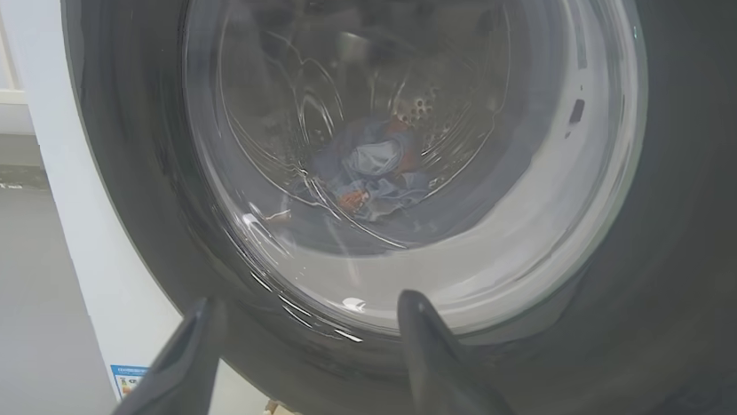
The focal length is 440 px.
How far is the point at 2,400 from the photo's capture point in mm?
553

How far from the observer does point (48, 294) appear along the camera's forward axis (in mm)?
774

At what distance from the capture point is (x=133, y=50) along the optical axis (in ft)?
1.066

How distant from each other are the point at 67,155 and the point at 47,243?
72.9cm

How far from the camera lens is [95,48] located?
0.303 m

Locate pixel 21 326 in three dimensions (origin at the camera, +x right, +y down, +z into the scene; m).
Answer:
(-0.622, 0.210, 0.694)

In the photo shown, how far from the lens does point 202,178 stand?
386 mm

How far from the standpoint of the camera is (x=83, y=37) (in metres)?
0.290

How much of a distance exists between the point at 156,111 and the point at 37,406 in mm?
525

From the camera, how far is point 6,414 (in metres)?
0.536

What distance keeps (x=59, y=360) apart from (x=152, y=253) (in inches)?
17.91

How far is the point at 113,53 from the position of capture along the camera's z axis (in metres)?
0.315

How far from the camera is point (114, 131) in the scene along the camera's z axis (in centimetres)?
33.7

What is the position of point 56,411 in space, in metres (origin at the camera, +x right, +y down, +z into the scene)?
(-0.454, 0.295, 0.553)

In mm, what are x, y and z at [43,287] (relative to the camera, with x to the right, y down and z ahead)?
(-651, 157, 790)

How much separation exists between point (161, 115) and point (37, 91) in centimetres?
11.1

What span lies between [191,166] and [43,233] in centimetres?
85.0
